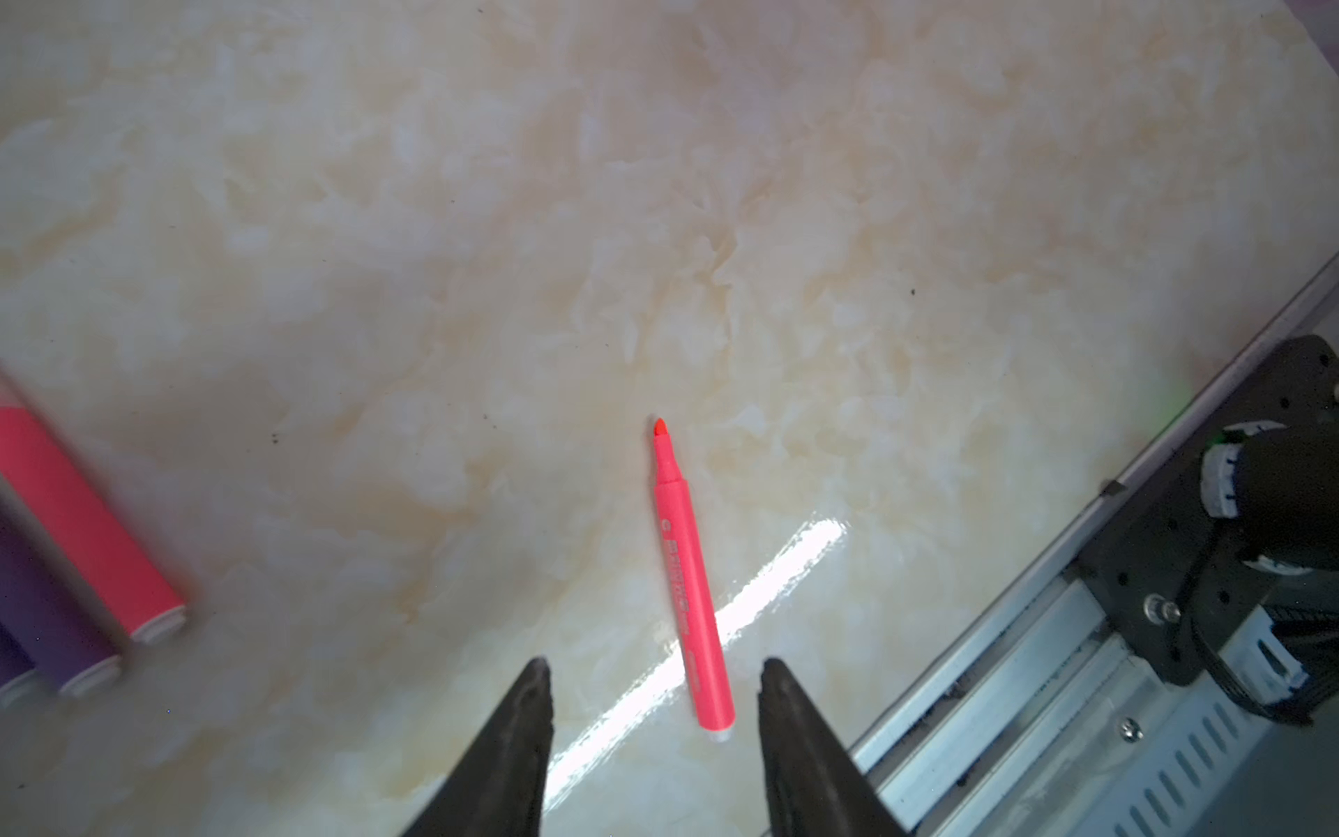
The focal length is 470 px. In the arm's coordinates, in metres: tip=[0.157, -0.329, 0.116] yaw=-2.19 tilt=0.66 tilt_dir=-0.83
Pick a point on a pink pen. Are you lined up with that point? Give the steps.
Pink pen: at (694, 614)
Going straight down, the gripper lands at: (615, 588)
Error right in the picture ≈ 0.032 m
Error up in the picture ≈ -0.009 m
Picture right, in the arm's axes = (cos(yaw), sin(yaw)) = (cos(-2.19), sin(-2.19)) = (-0.580, -0.814)
Picture up, in the arm's axes = (-sin(yaw), cos(yaw)) = (0.814, -0.580)
Move = error right * picture right + error up * picture up = 0.032 * (-0.580, -0.814) + (-0.009) * (0.814, -0.580) = (-0.026, -0.021) m
Target = tip + move = (0.157, -0.329) + (-0.026, -0.021) = (0.131, -0.350) m
Length of the move = sqrt((-0.026)^2 + (-0.021)^2) = 0.033 m
Lined up (within 0.02 m)? 0.033 >= 0.02, so no
